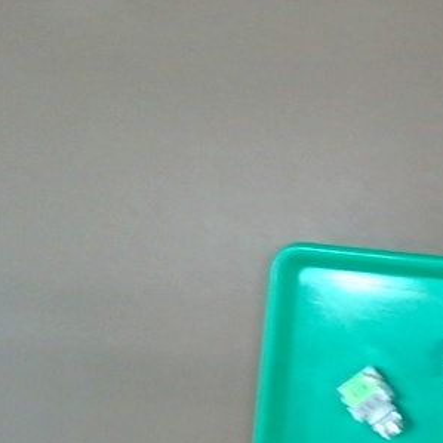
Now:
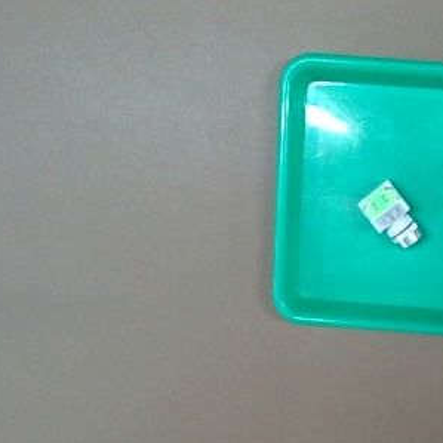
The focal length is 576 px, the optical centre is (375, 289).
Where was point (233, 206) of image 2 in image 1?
[223, 381]
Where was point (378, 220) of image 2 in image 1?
[356, 407]
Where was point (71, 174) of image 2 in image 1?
[83, 340]
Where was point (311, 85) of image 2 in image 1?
[303, 270]
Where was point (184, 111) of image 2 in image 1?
[186, 289]
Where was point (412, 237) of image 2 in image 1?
[393, 428]
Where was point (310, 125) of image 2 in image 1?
[300, 307]
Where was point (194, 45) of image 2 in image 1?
[201, 229]
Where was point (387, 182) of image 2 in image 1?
[368, 369]
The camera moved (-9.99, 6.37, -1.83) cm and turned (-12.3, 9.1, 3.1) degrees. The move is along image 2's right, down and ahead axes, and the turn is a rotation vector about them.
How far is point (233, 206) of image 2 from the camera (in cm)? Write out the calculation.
In image 1: (223, 381)
Lens distortion: small
Without the rotation = (223, 381) rotated by (12.3, -9.1, -3.1) degrees = (125, 269)
Parallax in x = 125 - 233 = -108 px
Pixels from centre = 125 - 375 = -250 px
Depth = (focal length × move right - pixels from centre × move ahead) / parallax = (576 × (-9.99) - (-250) × (-1.83)) / (-108) = (-5754.24 - 457.5) / (-108) = -6211.74 / (-108) = 57.5 cm
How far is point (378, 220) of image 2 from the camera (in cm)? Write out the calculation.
In image 1: (356, 407)
Lens distortion: small
Without the rotation = (356, 407) rotated by (12.3, -9.1, -3.1) degrees = (267, 286)
Parallax in x = 267 - 378 = -111 px
Pixels from centre = 267 - 375 = -108 px
Depth = (focal length × move right - pixels from centre × move ahead) / parallax = (576 × (-9.99) - (-108) × (-1.83)) / (-111) = (-5754.24 - 197.64) / (-111) = -5951.88 / (-111) = 53.6 cm
